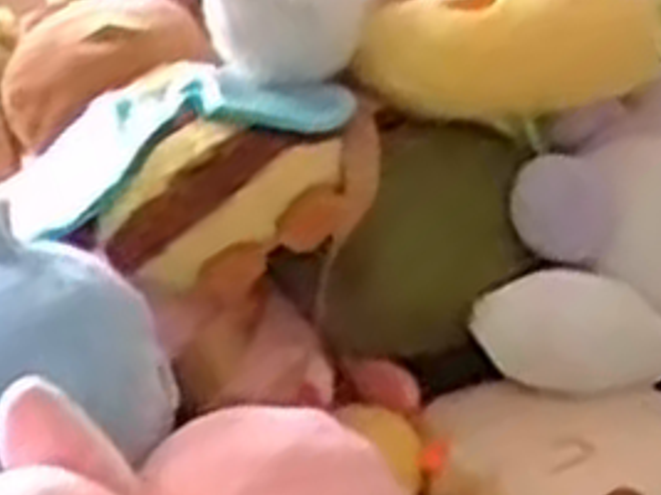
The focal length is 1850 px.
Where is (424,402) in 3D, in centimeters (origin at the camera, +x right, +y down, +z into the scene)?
(4.8, 7.9, 93.6)

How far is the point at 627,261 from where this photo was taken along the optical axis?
3.192 feet

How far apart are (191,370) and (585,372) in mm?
194

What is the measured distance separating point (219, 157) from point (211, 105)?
37 mm

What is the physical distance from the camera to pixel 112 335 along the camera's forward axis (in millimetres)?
842

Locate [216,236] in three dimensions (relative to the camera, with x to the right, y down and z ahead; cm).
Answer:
(-5.5, -0.5, 90.0)

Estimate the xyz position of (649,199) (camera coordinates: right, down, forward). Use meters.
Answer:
(0.165, -0.025, 0.951)

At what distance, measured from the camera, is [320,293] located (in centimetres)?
91.6

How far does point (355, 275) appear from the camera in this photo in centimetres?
93.5

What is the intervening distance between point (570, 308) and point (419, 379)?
0.288ft

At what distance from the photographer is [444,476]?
35.62 inches

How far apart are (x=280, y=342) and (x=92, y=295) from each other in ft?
0.37

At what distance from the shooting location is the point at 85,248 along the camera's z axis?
0.87 m

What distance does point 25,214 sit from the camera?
3.051ft

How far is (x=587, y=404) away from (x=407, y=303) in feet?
0.34

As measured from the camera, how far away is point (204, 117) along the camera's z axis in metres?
0.91

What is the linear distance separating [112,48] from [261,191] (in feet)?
0.43

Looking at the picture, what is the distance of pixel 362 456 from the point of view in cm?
81.9
